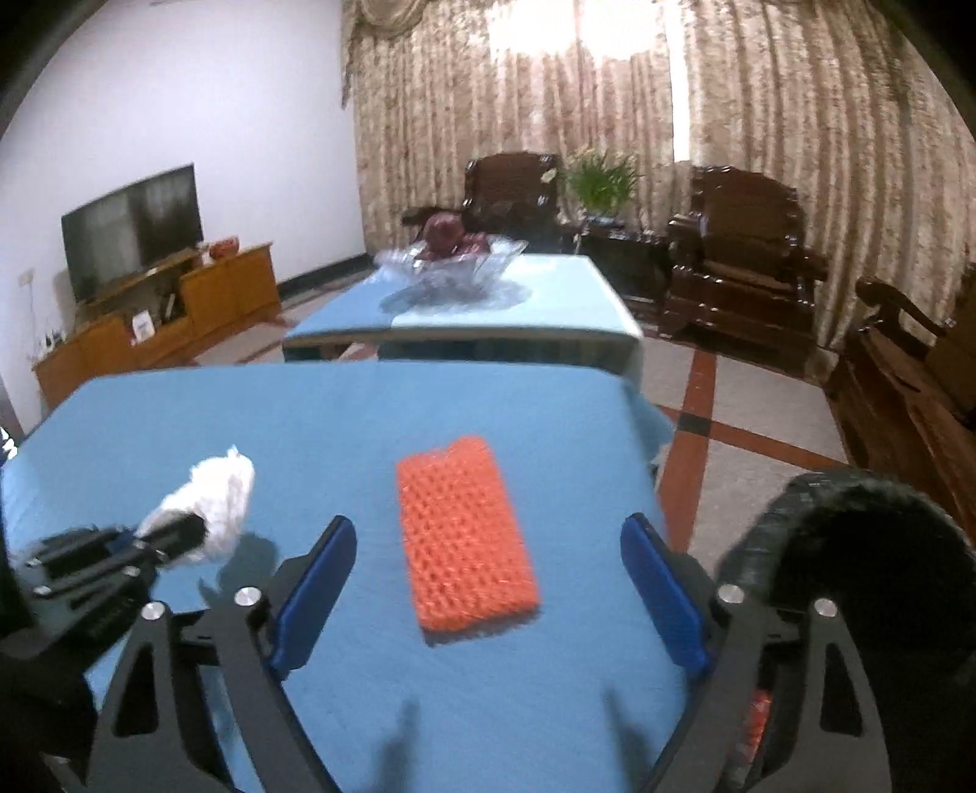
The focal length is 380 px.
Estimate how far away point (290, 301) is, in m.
2.902
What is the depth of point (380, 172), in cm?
304.0
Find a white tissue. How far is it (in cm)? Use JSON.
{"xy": [215, 494], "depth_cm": 16.3}
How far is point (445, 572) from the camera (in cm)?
18.0
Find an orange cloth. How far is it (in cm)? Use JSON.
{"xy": [469, 565], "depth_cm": 18.3}
